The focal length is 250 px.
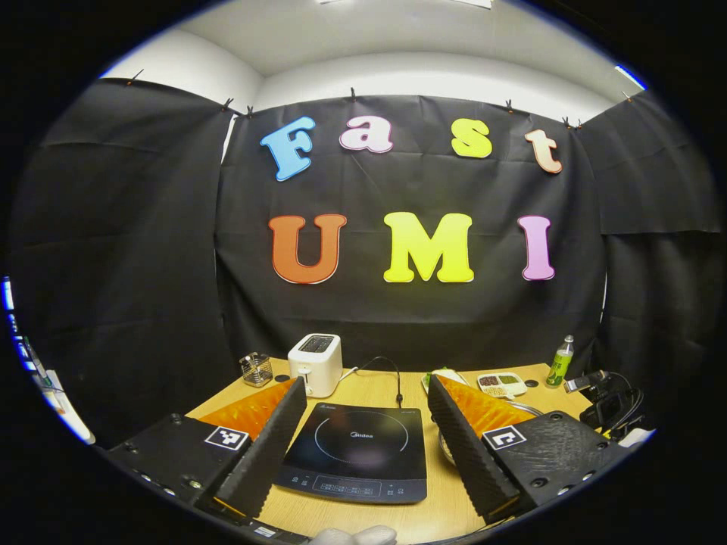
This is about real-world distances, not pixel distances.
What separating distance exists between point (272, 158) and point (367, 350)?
0.98 metres

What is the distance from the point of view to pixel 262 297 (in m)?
0.90

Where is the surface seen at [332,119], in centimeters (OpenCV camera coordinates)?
(-14.2, -75.6, 85.5)

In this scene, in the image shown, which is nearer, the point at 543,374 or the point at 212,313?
the point at 543,374

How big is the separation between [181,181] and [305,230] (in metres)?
0.58

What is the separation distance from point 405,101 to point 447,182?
20.23 inches

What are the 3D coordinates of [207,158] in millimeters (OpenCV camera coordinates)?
(-682, -559, 773)

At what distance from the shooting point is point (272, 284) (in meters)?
0.89

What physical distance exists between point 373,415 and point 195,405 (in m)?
0.77

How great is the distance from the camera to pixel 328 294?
34.31 inches

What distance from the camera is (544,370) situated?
0.61 m

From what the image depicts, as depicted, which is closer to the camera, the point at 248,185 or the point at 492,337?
the point at 492,337

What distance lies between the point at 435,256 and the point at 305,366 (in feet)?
1.93

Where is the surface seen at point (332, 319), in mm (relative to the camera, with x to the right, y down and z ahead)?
(-117, 195, 873)

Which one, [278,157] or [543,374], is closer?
[543,374]

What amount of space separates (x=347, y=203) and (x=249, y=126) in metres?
0.75

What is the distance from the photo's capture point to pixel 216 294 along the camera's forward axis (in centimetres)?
85.4

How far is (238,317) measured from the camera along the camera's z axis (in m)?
0.90

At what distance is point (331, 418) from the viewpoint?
448 millimetres

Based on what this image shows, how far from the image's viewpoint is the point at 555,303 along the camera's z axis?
739 mm

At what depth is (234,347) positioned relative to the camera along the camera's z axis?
2.940 ft
